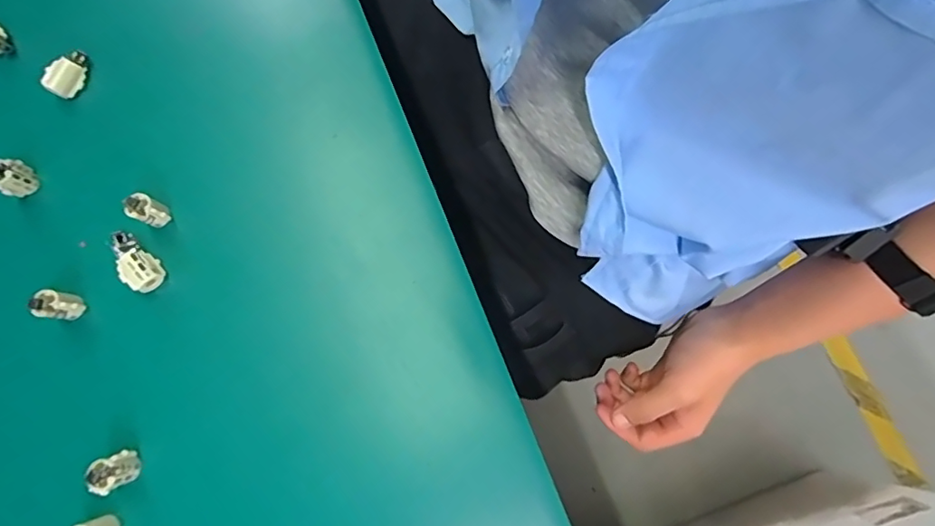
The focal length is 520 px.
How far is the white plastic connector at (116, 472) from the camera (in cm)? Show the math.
Endpoints: (85, 485), (140, 457)
Real size ≈ 3.0 cm
Size in pixels = √((140 − 85)² + (485 − 457)²) = 62 px
Depth = focal length × real size / size in pixels = 520 × 3.0 / 62 = 25.2 cm
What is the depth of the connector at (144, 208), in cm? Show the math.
Endpoints: (124, 199), (170, 221)
Real size ≈ 2.9 cm
Size in pixels = √((170 − 124)² + (221 − 199)²) = 51 px
Depth = focal length × real size / size in pixels = 520 × 2.9 / 51 = 29.6 cm
